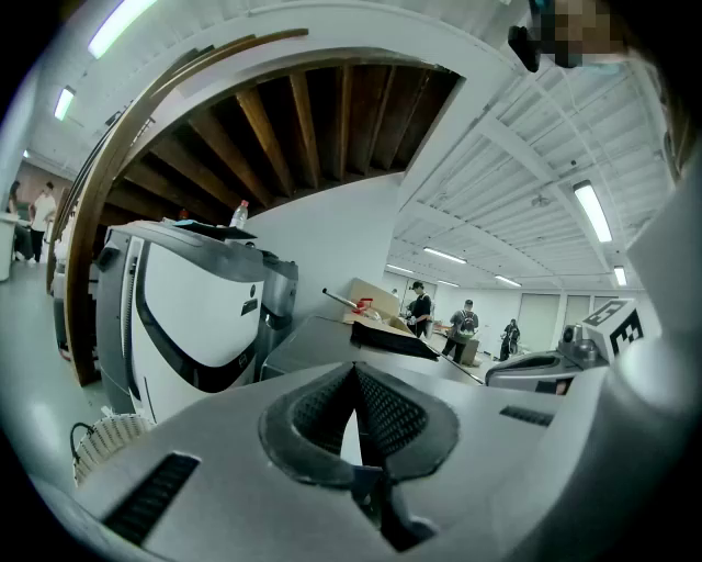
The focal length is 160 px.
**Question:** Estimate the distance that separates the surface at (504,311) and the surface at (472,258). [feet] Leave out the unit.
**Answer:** 7.3

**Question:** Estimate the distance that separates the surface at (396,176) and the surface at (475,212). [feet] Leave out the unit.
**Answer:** 4.5

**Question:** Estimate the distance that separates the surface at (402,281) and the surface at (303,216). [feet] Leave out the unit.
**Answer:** 11.9

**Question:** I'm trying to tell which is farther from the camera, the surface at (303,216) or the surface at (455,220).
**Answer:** surface at (455,220)

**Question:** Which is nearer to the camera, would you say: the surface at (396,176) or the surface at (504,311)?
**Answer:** surface at (396,176)

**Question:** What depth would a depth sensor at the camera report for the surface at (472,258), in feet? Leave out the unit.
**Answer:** 11.7

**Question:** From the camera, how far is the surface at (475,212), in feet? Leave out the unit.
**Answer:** 6.7

